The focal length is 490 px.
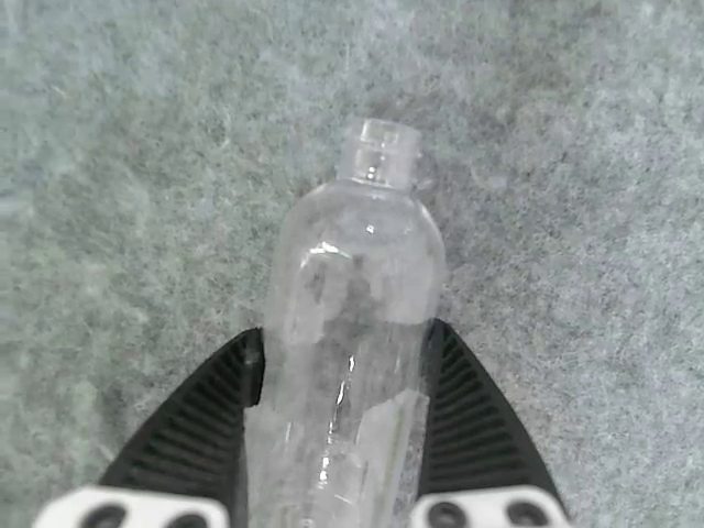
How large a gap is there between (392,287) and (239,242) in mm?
43

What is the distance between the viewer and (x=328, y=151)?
5.28 inches

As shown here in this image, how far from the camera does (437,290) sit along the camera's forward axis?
15.1 centimetres

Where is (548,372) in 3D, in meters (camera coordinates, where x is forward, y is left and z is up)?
(0.167, -0.062, -0.036)

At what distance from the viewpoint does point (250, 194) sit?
0.434 ft

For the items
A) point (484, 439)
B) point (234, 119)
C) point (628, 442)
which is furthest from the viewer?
point (628, 442)

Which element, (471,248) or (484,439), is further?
(471,248)

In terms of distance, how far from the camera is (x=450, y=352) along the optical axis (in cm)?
11.7

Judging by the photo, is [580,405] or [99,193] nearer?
[99,193]

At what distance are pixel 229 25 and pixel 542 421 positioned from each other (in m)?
0.154

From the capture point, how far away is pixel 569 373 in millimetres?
168

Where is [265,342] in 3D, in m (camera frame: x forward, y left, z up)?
(0.131, 0.026, -0.020)

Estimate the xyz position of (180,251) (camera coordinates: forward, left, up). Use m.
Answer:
(0.132, 0.048, 0.004)

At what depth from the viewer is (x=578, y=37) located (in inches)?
5.65

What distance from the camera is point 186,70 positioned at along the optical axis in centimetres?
12.3

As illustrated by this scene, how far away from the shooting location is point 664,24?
0.488ft

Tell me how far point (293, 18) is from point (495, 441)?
0.109m

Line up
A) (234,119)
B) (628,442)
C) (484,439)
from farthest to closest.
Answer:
(628,442) → (234,119) → (484,439)

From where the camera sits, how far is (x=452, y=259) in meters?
0.150

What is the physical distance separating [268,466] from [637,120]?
15.0 centimetres

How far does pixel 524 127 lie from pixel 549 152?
1.1cm

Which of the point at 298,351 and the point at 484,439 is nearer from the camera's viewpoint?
the point at 484,439

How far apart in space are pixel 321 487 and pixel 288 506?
0.035 ft
